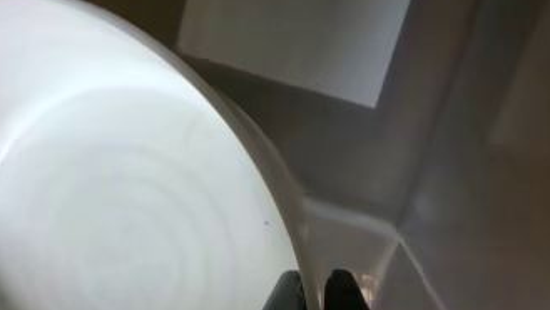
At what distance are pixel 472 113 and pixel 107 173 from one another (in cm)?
12.6

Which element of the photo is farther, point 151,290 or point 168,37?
point 168,37

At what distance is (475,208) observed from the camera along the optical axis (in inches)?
7.97

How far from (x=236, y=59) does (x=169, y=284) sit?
0.082 meters

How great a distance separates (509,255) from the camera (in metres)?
0.209

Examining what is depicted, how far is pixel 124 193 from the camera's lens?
135 millimetres

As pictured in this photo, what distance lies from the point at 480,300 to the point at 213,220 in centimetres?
13.6

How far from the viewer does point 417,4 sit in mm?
178

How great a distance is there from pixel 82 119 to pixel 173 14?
0.210ft

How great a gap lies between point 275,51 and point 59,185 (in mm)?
83

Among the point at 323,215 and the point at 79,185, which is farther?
the point at 323,215

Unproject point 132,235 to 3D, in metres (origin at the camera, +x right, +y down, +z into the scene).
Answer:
(-0.034, 0.019, 0.136)

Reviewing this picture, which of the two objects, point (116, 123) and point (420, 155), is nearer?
point (116, 123)

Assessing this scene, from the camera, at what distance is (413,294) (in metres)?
0.216

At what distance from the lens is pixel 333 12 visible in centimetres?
17.9

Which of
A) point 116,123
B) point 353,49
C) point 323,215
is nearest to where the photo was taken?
point 116,123

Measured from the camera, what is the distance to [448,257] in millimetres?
210

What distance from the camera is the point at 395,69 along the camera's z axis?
18.5 cm

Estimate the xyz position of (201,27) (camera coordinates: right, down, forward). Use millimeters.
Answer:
(-25, -43, 183)

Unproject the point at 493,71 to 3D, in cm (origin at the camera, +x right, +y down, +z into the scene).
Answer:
(7.7, -3.0, 18.5)

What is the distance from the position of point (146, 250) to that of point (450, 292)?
13.2cm

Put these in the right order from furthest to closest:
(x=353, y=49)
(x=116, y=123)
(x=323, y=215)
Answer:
(x=323, y=215), (x=353, y=49), (x=116, y=123)

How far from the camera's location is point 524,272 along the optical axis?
0.211 metres
